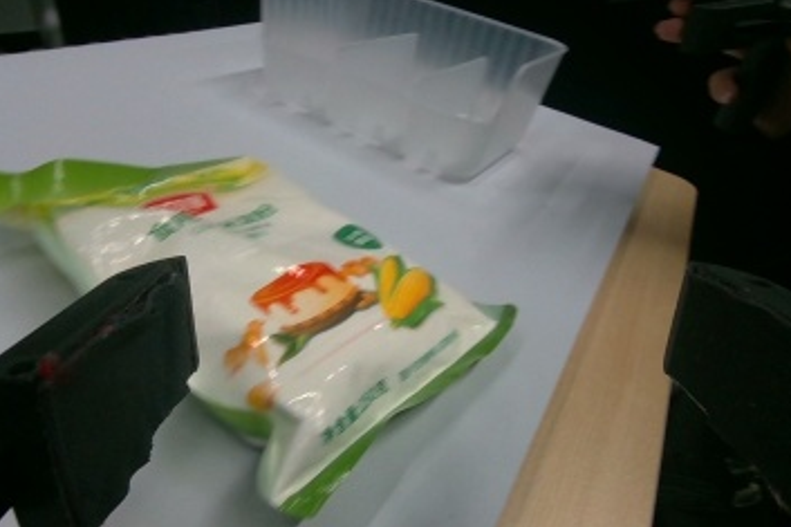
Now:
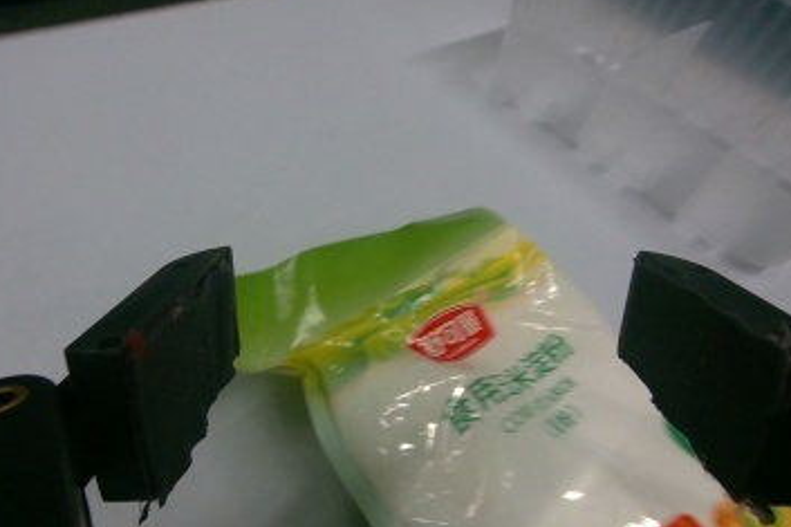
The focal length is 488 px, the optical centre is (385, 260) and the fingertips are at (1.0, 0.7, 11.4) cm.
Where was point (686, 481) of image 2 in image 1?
[333, 252]
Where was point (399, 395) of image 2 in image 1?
[112, 219]
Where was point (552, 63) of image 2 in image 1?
[294, 65]
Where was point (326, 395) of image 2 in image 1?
[50, 221]
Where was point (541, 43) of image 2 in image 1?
[283, 52]
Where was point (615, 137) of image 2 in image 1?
[346, 107]
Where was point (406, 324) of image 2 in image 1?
[136, 197]
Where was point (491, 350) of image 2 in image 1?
[210, 214]
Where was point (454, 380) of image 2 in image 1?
[162, 214]
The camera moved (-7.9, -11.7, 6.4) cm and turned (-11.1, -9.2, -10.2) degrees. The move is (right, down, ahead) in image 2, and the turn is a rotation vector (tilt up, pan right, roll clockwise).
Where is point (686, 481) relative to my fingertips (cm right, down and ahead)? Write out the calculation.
Same point in image 1: (333, 252)
Lens distortion: small
Without the rotation = (333, 252) rotated by (11.1, 9.2, 10.2) degrees = (422, 154)
Disparity in y = 154 - 481 = -327 px
Pixels from centre = 154 - 260 = -106 px
Depth = (focal length · move down - pixels from centre · move ahead) / disparity = (488 · (-11.7) - (-106) · 6.4) / (-327) = (-5709.6 - (-678.4)) / (-327) = -5031.2 / (-327) = 15.4 cm
Right of the camera = (x - centre x) · depth / focal length = (686 - 385) · 15.4 / 488 = 9.5 cm
Down from the camera = (y - centre y) · depth / focal length = (481 - 260) · 15.4 / 488 = 7.0 cm
Offset = (right, down, depth) - fingertips = (9.5, 7.0, 15.4) - (1.0, 0.7, 11.4) = (8.5, 6.3, 4.0) cm
Is that point where the fingertips would close? no
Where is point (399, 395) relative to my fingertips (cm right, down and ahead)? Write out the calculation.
Same point in image 1: (112, 219)
Lens distortion: small
Without the rotation = (112, 219) rotated by (11.1, 9.2, 10.2) degrees = (217, 87)
Disparity in y = 87 - 395 = -308 px
Pixels from centre = 87 - 260 = -173 px
Depth = (focal length · move down - pixels from centre · move ahead) / disparity = (488 · (-11.7) - (-173) · 6.4) / (-308) = (-5709.6 - (-1107.2)) / (-308) = -4602.4 / (-308) = 14.9 cm
Right of the camera = (x - centre x) · depth / focal length = (399 - 385) · 14.9 / 488 = 0.4 cm
Down from the camera = (y - centre y) · depth / focal length = (395 - 260) · 14.9 / 488 = 4.1 cm
Offset = (right, down, depth) - fingertips = (0.4, 4.1, 14.9) - (1.0, 0.7, 11.4) = (-0.6, 3.4, 3.5) cm
Is that point where the fingertips would close? no
